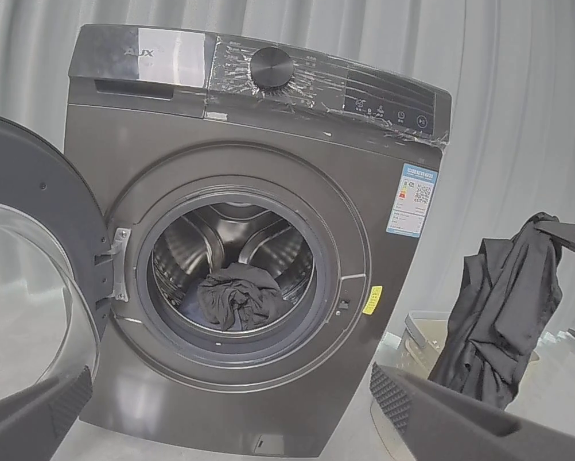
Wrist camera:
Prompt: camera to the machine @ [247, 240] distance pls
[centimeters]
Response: 74.8 cm

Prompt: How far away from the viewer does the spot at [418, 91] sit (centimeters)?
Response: 42.9 cm

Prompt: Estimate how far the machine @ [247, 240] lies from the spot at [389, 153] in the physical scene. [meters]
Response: 0.421 m

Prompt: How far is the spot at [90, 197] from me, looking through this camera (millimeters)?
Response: 330 mm

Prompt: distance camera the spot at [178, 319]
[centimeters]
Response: 55.1 cm

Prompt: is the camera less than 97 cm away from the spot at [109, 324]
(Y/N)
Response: Y

